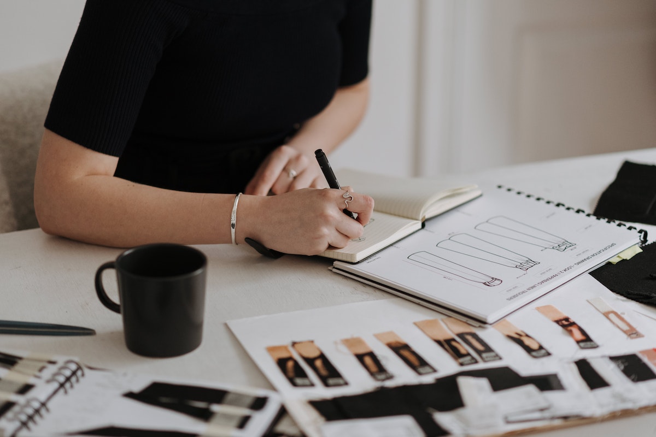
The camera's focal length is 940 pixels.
The estimate for the length of the silver bangle bracelet is 5.5 cm.
Width-wise, the black coffee mug comes in at 9.3 cm.
The true length of the open notebook located at (492, 255), not its pixel size, is 33.6 cm.
Between the silver bangle bracelet and the black coffee mug, the lens is nearest to the black coffee mug.
Measured across, the black pen located at (330, 175) comes to 1.1 cm.
The black pen located at (330, 175) sits 104.2 cm from the camera.
